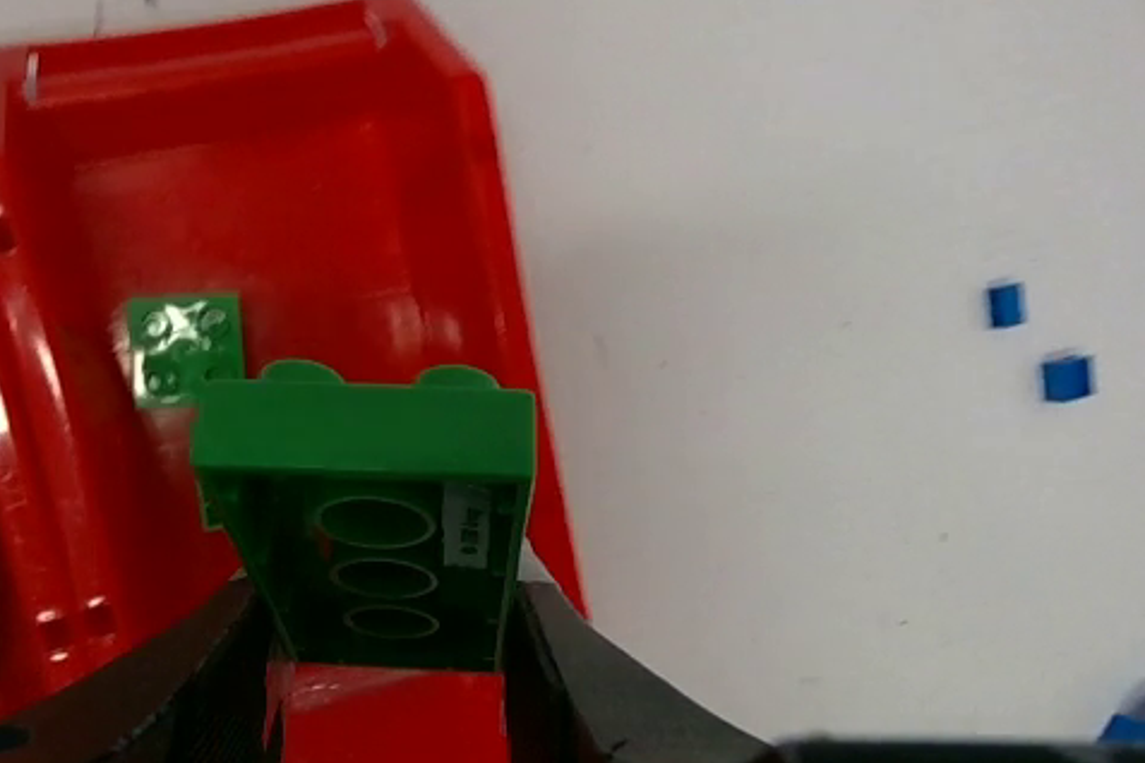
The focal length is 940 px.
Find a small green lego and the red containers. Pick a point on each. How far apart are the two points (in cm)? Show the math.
Small green lego: pixel (183, 344), depth ≈ 26.8 cm
Red containers: pixel (476, 183), depth ≈ 22.8 cm
Offset in the image plane ≈ 8.9 cm
Depth offset = 26.8 - 22.8 = 4.0 cm
Distance = √(offset in the image plane² + depth offset²) = √(8.9² + 4.0²) = 9.8 cm
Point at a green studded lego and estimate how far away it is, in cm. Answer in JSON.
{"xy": [368, 500], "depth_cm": 10.0}
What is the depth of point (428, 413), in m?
0.085
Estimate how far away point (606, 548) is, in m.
0.333
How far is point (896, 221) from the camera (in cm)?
34.4
